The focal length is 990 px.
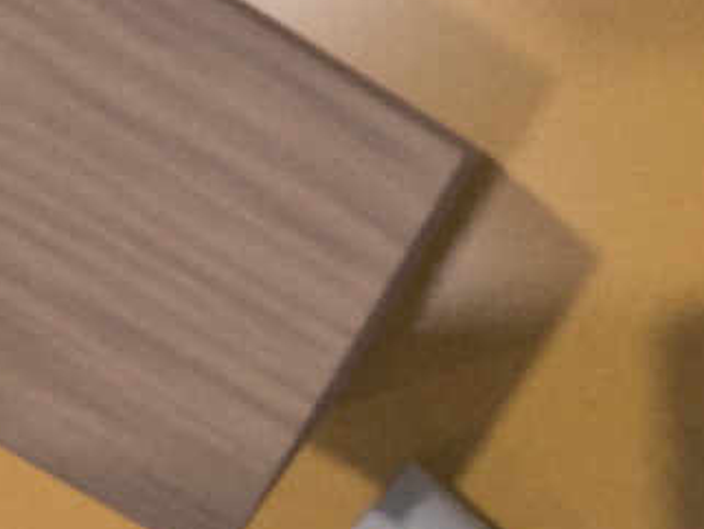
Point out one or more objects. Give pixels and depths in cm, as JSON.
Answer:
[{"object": "block", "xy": [82, 181], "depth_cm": 10.0}]

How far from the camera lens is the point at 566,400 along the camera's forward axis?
156 millimetres

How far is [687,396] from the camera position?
0.501 feet

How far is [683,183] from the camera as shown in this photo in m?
0.149

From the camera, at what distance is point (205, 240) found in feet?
0.325

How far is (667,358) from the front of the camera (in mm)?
152

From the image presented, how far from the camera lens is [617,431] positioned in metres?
0.155
